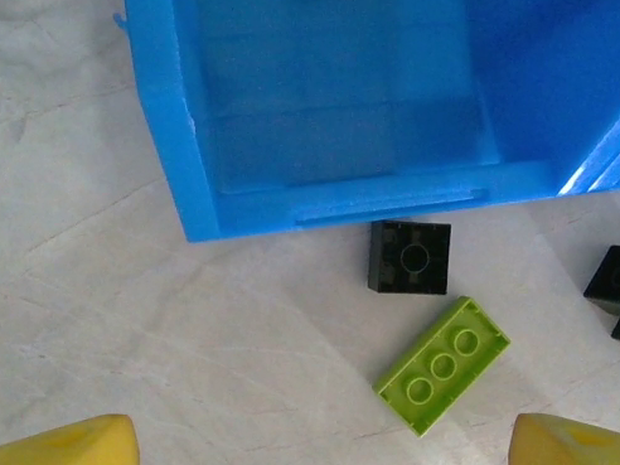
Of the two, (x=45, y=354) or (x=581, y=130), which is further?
(x=45, y=354)

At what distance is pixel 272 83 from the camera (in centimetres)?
23.0

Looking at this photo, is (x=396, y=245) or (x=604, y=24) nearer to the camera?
(x=604, y=24)

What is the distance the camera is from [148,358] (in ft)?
0.736

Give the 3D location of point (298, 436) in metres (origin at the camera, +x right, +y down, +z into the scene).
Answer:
(-0.006, 0.098, 0.234)

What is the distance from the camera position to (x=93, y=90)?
22.2cm

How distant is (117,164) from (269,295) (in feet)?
0.295

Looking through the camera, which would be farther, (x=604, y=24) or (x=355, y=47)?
(x=355, y=47)

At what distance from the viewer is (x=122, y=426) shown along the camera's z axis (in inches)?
3.38

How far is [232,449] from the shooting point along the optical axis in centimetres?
22.9

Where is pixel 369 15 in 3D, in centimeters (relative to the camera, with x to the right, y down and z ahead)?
(2.8, -10.2, 23.6)

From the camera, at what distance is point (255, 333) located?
0.231m

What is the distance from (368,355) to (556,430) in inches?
6.43

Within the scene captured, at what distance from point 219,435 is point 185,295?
0.223 feet

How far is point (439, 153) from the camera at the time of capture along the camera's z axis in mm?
239

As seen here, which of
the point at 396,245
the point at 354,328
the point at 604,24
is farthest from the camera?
the point at 354,328

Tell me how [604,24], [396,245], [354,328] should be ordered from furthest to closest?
[354,328]
[396,245]
[604,24]

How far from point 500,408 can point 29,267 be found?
9.28 inches

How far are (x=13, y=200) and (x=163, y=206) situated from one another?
64mm

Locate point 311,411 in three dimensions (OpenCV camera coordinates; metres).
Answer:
(0.001, 0.086, 0.235)

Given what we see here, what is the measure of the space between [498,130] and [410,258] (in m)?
0.073

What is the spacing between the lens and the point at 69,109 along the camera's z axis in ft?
0.723

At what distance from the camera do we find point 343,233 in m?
0.237
